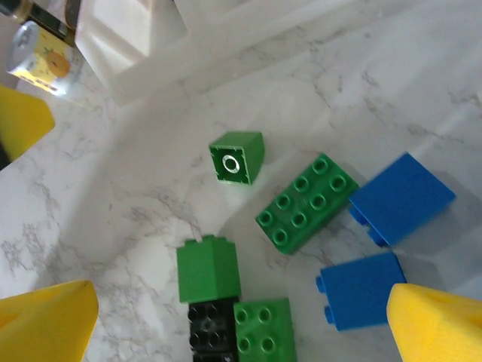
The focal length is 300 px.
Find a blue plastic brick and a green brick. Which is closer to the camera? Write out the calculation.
Blue plastic brick: pixel (405, 195), depth ≈ 14.9 cm
Green brick: pixel (318, 194), depth ≈ 17.8 cm
Compare the depths: 14.9 < 17.8
Closer to the camera: blue plastic brick
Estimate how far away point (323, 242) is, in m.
0.194
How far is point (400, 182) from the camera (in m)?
0.151
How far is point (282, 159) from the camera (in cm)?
22.4
